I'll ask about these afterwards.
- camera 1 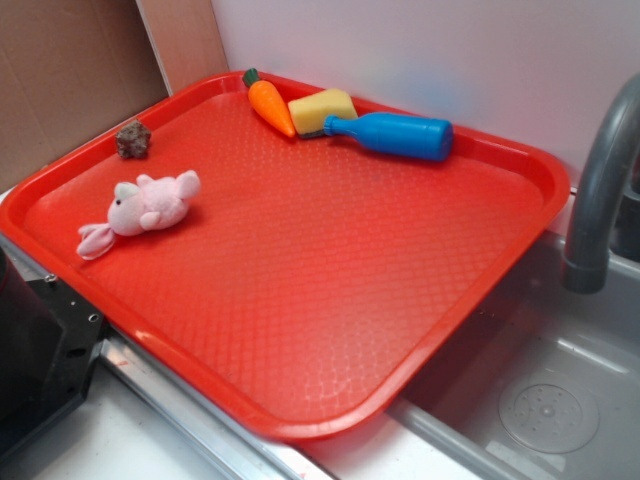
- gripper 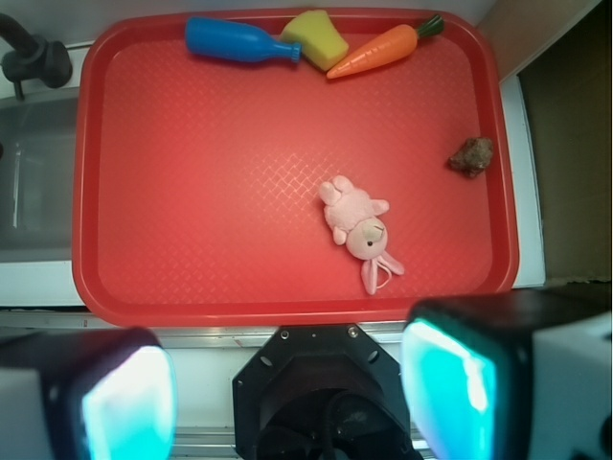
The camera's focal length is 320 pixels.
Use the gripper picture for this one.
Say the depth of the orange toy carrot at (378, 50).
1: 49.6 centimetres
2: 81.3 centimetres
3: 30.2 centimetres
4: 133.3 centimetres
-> 3
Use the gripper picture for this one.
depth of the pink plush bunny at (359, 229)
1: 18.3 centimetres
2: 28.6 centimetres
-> 2
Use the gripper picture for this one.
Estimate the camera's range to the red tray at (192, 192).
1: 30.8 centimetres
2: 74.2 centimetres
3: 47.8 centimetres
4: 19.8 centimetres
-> 1
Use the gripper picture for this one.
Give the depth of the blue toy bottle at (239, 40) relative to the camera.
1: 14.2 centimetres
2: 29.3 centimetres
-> 2
